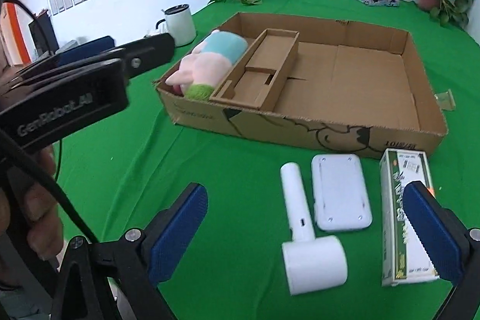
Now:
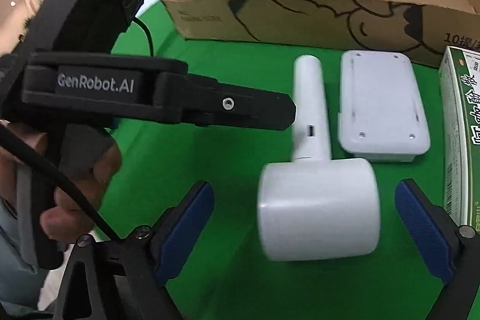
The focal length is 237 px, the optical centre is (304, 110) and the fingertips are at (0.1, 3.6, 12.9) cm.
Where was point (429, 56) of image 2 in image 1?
[373, 153]
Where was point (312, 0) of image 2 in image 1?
[291, 120]
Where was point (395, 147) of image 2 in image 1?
[350, 225]
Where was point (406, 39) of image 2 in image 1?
[357, 144]
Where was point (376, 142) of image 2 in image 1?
[339, 223]
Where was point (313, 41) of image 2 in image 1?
[289, 142]
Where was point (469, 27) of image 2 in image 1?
[403, 137]
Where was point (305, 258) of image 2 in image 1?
[309, 288]
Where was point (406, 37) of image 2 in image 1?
[357, 143]
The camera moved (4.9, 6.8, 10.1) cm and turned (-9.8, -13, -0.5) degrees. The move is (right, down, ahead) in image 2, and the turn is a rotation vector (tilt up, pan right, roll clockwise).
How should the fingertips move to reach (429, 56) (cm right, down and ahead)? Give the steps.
Match in image 1: (373, 153)
Lens distortion: too large to triangulate
Depth by eye ~ 22.8 cm
Right of the camera ~ 13.6 cm
Down from the camera ~ -5.9 cm
Offset = (right, down, depth) - fingertips = (13.6, -5.9, 22.8) - (0.1, 3.6, 12.9) = (13.5, -9.5, 9.9) cm
Is that point where the fingertips would close? no
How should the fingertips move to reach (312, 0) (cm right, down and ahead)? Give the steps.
Match in image 1: (291, 120)
Lens distortion: too large to triangulate
Depth by eye ~ 21.5 cm
Right of the camera ~ 0.8 cm
Down from the camera ~ -10.8 cm
Offset = (right, down, depth) - fingertips = (0.8, -10.8, 21.5) - (0.1, 3.6, 12.9) = (0.7, -14.4, 8.6) cm
Is that point where the fingertips would close? no
